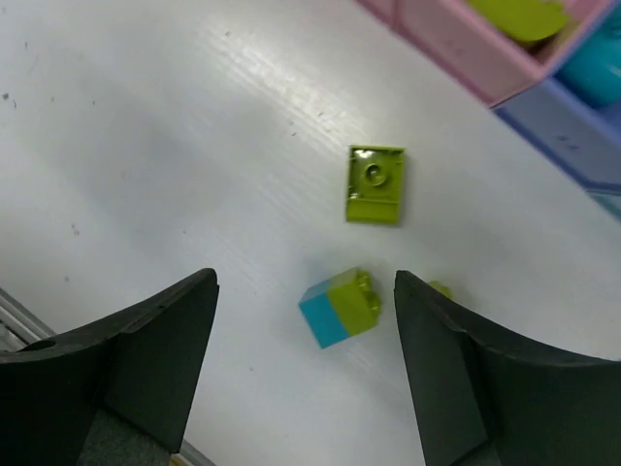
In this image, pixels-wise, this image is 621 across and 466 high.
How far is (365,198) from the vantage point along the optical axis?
0.735ft

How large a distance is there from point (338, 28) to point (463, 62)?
80 millimetres

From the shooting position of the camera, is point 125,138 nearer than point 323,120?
No

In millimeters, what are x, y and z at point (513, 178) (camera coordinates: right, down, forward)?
(117, -31, 227)

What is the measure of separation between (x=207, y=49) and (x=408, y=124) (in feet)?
0.453

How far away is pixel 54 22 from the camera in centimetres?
25.8

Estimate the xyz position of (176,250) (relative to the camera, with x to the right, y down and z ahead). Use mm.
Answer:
(-102, 15, 270)

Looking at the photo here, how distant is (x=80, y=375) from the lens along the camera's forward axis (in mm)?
67

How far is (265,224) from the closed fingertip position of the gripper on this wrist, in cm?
11.4

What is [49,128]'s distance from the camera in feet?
0.889

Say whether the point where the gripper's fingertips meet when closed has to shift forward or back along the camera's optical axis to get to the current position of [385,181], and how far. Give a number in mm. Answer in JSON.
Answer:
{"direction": "forward", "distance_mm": 73}

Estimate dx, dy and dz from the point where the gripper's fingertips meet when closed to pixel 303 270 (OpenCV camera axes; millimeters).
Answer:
(-5, 8, 108)

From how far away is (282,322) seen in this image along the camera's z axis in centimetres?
26.6

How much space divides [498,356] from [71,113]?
306mm

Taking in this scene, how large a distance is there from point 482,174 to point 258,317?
0.175 meters

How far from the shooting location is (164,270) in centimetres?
27.4

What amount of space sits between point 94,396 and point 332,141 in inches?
7.77

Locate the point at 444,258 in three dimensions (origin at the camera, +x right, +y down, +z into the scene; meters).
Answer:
(0.080, 0.018, 0.241)

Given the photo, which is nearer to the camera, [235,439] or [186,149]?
[186,149]

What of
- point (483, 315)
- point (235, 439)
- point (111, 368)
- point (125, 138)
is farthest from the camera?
point (235, 439)

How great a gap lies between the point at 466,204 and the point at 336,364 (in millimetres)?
138

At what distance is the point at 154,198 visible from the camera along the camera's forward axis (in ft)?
0.874

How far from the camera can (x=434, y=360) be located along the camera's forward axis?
0.098m

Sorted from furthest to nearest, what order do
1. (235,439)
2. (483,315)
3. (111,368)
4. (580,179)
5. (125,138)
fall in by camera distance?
1. (235,439)
2. (125,138)
3. (483,315)
4. (580,179)
5. (111,368)

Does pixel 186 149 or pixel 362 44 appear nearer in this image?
pixel 362 44

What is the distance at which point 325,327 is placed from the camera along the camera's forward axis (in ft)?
0.748

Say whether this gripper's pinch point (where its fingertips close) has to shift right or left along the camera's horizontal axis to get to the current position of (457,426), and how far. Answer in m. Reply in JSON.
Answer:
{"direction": "right", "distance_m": 0.036}
